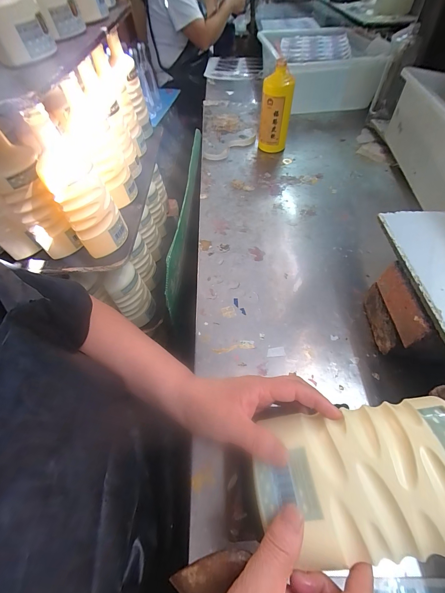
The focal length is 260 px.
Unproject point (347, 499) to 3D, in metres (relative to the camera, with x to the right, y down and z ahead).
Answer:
(0.093, 0.150, 0.190)

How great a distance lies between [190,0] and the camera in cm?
72.2

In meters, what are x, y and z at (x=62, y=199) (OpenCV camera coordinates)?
(-0.249, -0.152, 0.399)

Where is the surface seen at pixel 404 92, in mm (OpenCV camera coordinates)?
(430, -481, 603)

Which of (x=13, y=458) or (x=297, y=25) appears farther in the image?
(x=297, y=25)

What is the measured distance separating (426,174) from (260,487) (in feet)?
2.168

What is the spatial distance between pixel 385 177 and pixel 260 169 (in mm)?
329

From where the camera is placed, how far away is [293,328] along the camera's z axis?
42.7 cm

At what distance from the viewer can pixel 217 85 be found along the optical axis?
0.948m

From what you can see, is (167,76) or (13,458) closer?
(13,458)

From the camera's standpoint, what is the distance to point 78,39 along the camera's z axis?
1.362 feet

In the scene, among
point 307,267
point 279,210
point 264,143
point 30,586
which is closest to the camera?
point 30,586

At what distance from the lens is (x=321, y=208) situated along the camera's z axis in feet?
1.991

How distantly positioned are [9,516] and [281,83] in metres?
0.813

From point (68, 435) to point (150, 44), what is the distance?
148.0 cm

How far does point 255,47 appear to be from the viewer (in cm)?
86.1

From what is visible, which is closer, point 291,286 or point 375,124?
point 291,286

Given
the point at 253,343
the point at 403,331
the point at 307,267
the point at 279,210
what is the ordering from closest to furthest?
the point at 403,331
the point at 253,343
the point at 307,267
the point at 279,210

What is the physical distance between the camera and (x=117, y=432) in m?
0.243

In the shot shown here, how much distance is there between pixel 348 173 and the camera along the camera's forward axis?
68.5cm

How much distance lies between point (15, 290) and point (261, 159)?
706 millimetres

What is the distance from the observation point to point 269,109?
64.3cm

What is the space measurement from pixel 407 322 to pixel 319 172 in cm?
50.8
